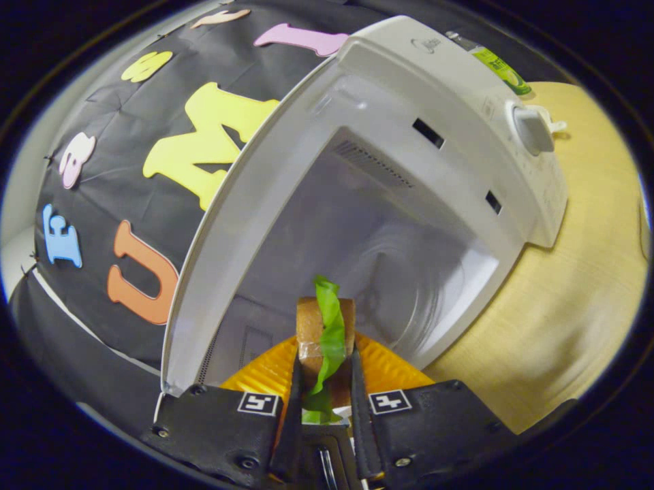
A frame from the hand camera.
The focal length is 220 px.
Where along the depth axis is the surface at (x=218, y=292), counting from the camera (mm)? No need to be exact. I'd say 94 millimetres.
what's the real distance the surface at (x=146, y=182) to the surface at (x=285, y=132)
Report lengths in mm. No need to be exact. Looks like 614 millimetres.
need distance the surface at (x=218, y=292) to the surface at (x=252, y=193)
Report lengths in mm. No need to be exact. Approximately 56 millimetres.
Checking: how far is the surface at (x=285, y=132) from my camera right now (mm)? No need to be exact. It's about 77 millimetres away.
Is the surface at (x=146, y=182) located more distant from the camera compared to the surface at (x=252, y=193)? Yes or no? Yes
